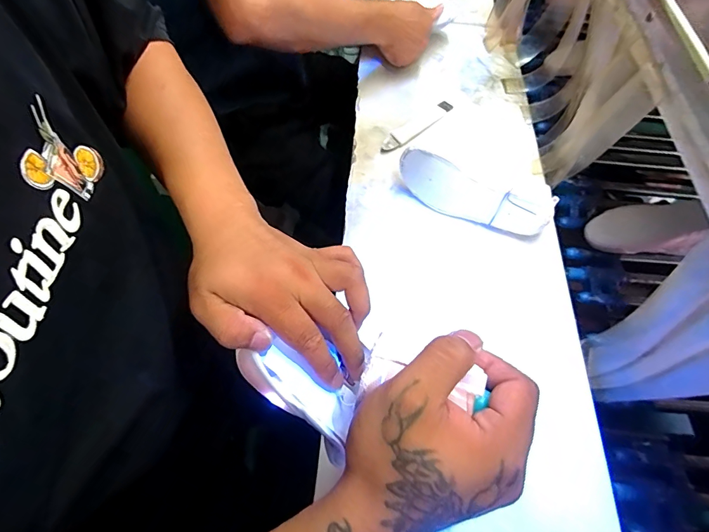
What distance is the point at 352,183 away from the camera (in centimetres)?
59.5

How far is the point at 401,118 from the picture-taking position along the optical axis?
2.212 feet

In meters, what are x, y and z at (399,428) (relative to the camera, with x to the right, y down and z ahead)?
(0.023, 0.082, 0.201)

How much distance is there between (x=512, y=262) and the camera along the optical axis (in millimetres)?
544

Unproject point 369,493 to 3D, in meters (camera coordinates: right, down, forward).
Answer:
(0.008, 0.119, 0.206)

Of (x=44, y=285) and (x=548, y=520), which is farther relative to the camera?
(x=548, y=520)

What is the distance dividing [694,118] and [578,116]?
19.5cm

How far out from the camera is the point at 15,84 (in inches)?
8.35

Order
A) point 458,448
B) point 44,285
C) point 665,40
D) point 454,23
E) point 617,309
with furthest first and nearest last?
point 454,23 → point 617,309 → point 665,40 → point 44,285 → point 458,448

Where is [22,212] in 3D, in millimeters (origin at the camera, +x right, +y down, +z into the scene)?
(-172, -27, 205)

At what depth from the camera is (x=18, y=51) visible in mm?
220

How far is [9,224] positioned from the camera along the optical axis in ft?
0.650

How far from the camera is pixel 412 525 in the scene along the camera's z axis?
0.204 metres

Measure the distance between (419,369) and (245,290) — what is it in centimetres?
13.5

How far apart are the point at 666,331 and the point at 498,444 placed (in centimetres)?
29.8

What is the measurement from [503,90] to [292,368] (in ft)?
2.177

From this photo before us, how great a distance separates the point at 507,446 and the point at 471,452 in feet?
0.066

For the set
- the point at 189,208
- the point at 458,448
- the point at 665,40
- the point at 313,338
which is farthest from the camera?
the point at 665,40

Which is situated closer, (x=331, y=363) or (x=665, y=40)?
(x=331, y=363)

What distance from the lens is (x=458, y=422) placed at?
0.207m

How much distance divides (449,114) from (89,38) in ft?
1.777

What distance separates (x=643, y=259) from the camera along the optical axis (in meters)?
0.619

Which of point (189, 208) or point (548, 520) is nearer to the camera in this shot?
point (189, 208)
